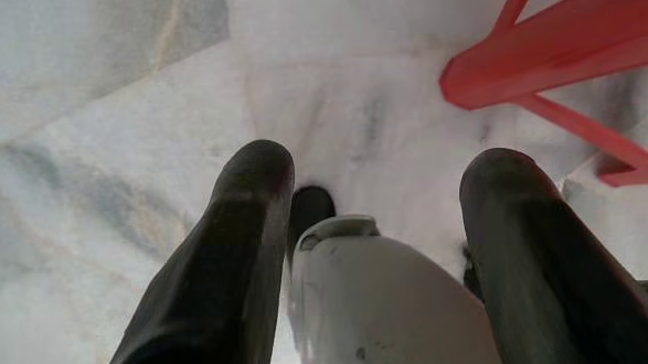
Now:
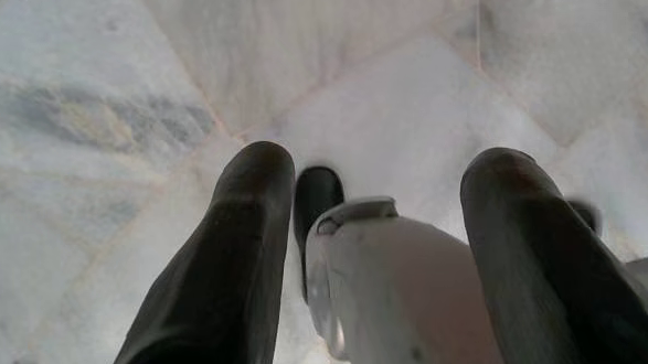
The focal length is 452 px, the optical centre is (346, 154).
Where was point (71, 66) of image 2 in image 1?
[162, 173]
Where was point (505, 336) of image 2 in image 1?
on the gripper
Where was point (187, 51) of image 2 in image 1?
hidden
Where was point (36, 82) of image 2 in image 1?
[123, 175]
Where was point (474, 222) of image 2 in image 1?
on the gripper
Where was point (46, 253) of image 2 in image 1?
[58, 340]
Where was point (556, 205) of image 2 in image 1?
on the gripper
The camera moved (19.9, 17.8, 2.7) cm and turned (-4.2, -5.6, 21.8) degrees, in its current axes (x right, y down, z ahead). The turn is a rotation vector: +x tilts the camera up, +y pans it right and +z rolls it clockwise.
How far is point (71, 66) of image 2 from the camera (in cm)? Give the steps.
Same point in image 1: (162, 173)
Lens distortion: small
Without the rotation = (162, 173) rotated by (4.2, 5.6, -21.8) degrees = (225, 197)
Parallax in x = 225 − 71 = 154 px
Pixels from centre = 225 − 346 = -121 px
Depth = (focal length × move right − pixels from centre × move ahead) / parallax = (452 × 19.9 − (-121) × 2.7) / 154 = (8994.8 − (-326.7)) / 154 = 9321.5 / 154 = 60.5 cm
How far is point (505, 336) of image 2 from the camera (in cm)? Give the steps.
Same point in image 1: it moves with the camera, so can't triangulate
Estimated depth ≈ 8.0 cm
